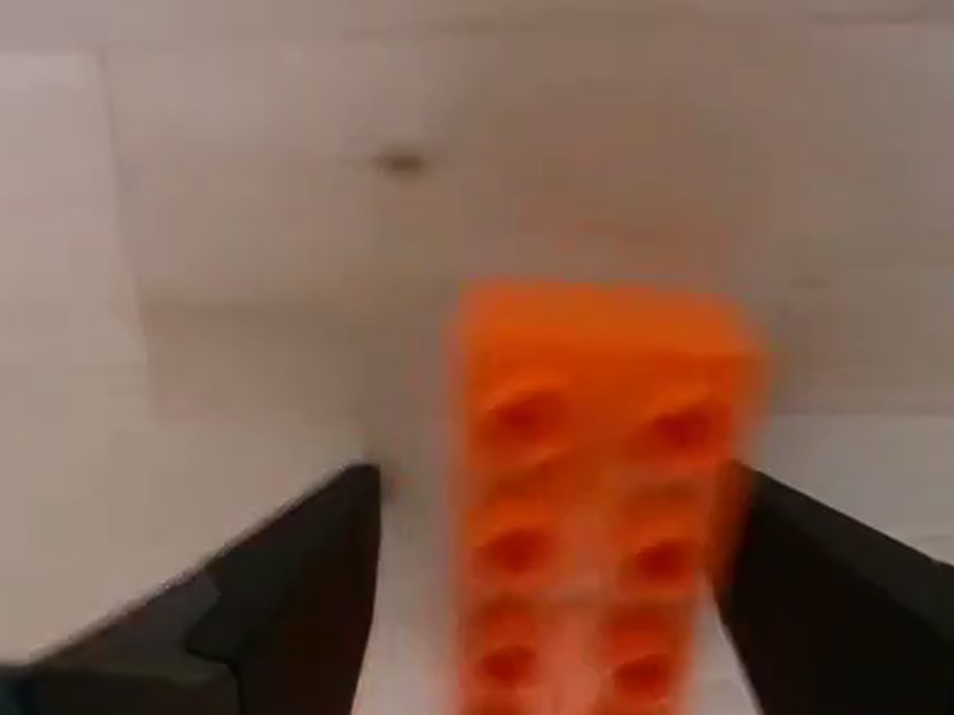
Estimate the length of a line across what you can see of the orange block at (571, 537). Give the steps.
True size ≈ 2.9 cm
Edge pixels: (456, 529), (719, 549)
Apparent size = sqrt((719 - 456)^2 + (549 - 529)^2) = 264 px
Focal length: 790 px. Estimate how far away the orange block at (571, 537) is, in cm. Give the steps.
Distance = focal length * true size / apparent size = 790 * 2.9 / 264 = 8.7 cm
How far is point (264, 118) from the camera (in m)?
0.091
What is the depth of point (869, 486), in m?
0.106
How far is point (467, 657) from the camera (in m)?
0.093
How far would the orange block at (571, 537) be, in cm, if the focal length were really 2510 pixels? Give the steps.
Distance = focal length * true size / apparent size = 2510 * 2.9 / 264 = 27.6 cm
